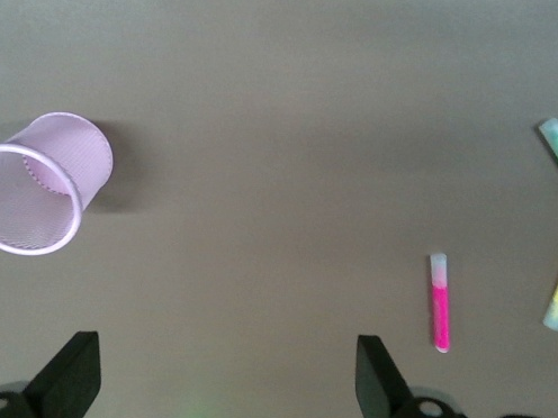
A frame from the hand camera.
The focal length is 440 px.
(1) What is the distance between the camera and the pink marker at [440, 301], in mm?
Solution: ~485 mm
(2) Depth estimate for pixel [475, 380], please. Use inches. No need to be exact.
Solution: ~22 in
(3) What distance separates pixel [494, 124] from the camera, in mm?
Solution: ~400 mm
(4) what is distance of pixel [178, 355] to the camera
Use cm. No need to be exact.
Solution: ~51 cm
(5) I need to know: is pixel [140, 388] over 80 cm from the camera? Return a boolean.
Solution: False
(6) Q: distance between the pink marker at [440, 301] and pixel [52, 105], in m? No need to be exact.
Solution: ~0.44 m
